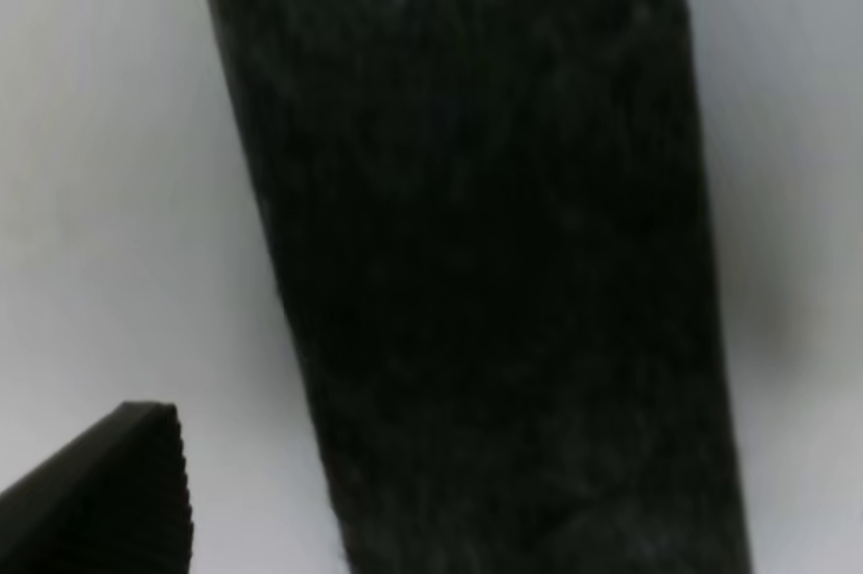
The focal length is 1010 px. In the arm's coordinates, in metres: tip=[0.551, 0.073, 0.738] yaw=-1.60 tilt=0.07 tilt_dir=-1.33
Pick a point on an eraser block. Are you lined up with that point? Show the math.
Eraser block: at (481, 209)
Going straight down, the gripper lands at: (532, 411)
Gap right in the image ≈ -0.006 m
Gap up in the image ≈ 0.026 m
Image right, in the arm's axes = (cos(yaw), sin(yaw)) = (cos(-1.60), sin(-1.60)) = (-0.029, -1.000)
Image up, in the arm's axes = (-sin(yaw), cos(yaw)) = (1.000, -0.029)
Move = gap right × image right + gap up × image up = -0.006 × (-0.029, -1.000) + 0.026 × (1.000, -0.029) = (0.026, 0.005) m
Goal = tip + move = (0.551, 0.073) + (0.026, 0.005) = (0.577, 0.078) m
Length of the move = √(0.026² + 0.005²) = 0.026 m
Lined up (within 0.02 m)? 0.026 ≥ 0.02, so no
